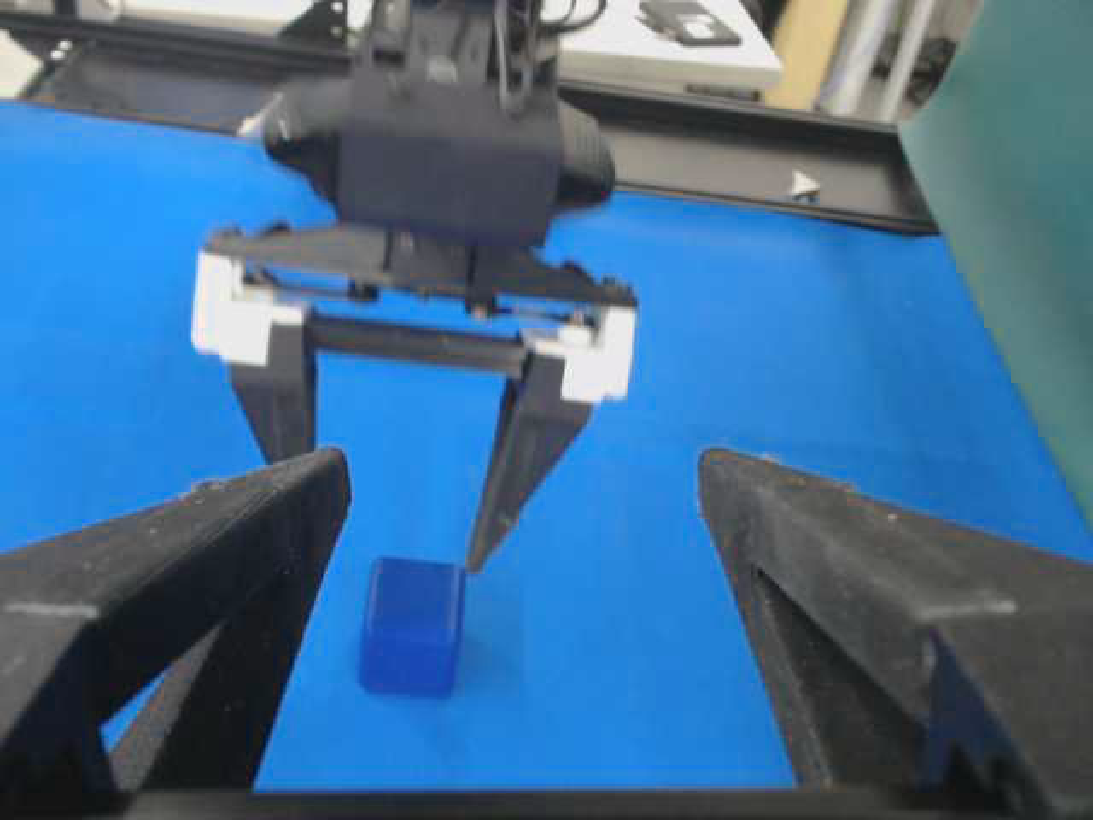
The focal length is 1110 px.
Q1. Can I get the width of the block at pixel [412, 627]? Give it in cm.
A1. about 3.7cm

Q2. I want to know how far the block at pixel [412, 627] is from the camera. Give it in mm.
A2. about 425mm

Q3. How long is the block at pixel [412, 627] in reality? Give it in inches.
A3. about 2.1in

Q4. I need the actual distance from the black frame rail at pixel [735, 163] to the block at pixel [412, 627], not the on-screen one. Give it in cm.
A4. about 57.0cm

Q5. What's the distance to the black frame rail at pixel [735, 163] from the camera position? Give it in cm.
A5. about 87.6cm

